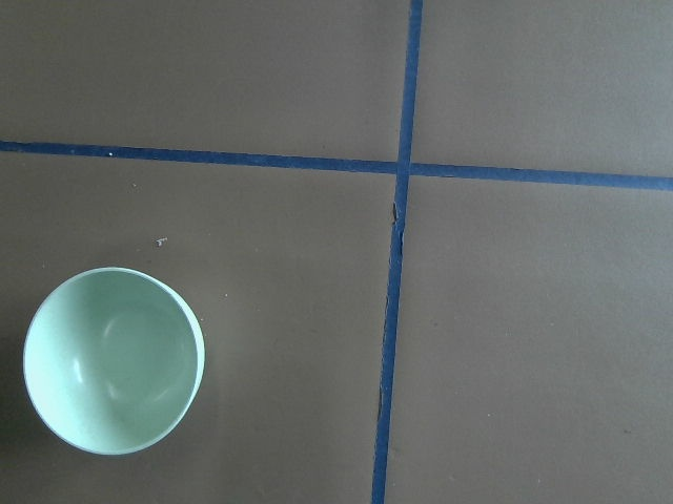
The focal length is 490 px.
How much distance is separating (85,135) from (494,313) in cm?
37.9

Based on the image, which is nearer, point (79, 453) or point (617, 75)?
point (617, 75)

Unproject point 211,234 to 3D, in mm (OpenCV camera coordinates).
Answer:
(-106, -13, 411)

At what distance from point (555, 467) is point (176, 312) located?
0.323 meters

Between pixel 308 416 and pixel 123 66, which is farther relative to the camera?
pixel 123 66

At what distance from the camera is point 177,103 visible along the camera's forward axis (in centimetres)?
41.9

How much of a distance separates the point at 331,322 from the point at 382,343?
4.4 cm

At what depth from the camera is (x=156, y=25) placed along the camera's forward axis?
0.424 meters

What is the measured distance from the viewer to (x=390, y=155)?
0.400 m

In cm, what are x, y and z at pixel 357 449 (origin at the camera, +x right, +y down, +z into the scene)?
(1.5, 16.0, 39.0)

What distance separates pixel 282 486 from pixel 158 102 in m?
0.340

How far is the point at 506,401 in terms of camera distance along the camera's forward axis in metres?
0.382

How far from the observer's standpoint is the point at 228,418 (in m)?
0.401

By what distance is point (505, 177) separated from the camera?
39.0 centimetres

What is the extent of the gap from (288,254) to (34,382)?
0.213 meters

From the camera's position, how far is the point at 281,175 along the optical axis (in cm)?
40.7

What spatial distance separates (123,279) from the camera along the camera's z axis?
0.370m

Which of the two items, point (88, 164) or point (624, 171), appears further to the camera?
point (88, 164)

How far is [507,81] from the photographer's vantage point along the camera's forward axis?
1.293ft

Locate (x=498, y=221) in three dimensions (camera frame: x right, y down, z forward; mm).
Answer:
(129, -24, 389)

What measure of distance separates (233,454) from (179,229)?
0.193 meters
